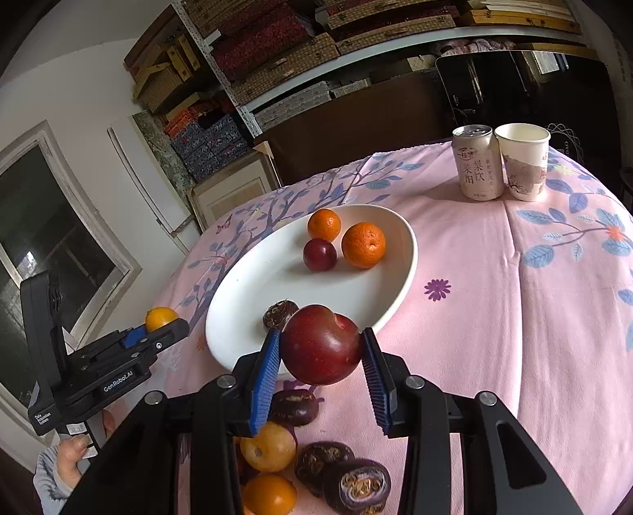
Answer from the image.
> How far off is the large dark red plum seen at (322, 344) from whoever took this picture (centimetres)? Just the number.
10.4
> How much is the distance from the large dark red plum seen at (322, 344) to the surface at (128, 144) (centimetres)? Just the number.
164.1
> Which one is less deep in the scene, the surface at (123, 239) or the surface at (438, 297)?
surface at (438, 297)
